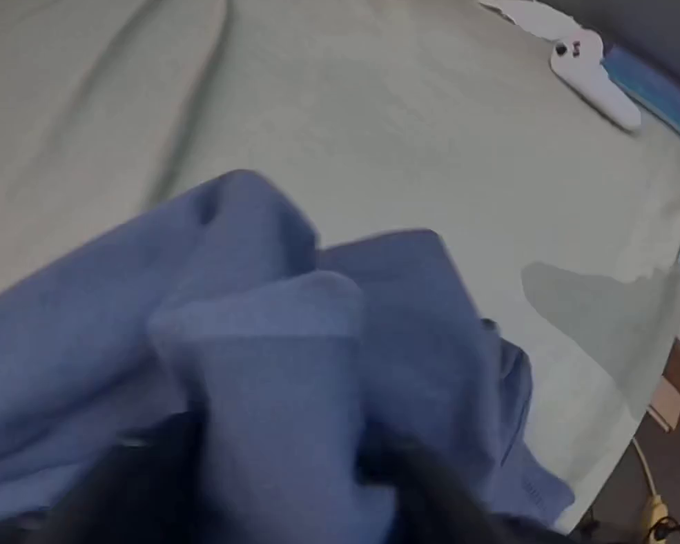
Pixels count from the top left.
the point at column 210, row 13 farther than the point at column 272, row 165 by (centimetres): 12.3
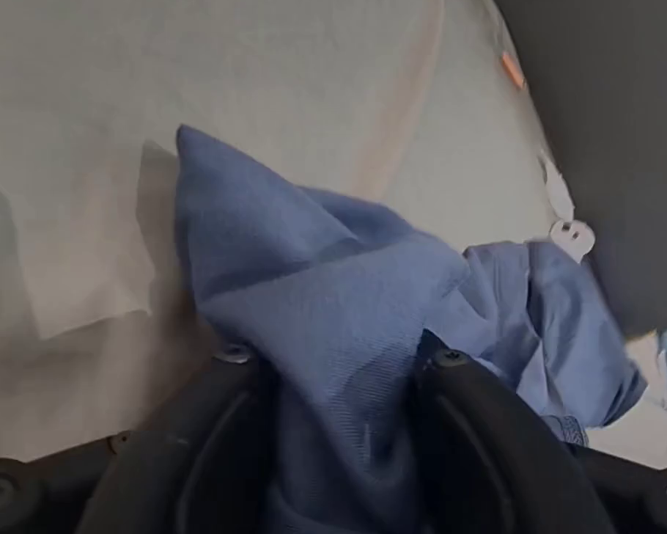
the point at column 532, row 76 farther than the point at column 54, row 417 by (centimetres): 66.8
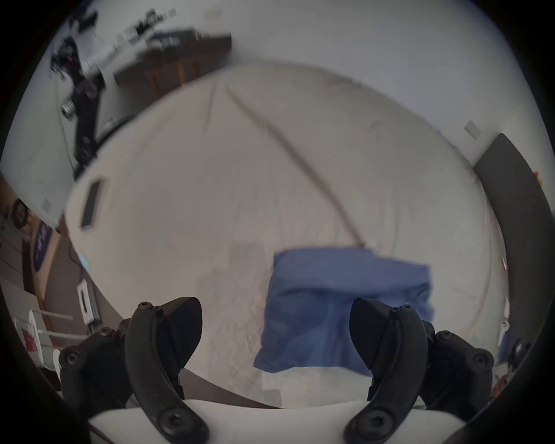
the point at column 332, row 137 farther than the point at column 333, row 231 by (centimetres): 12.2
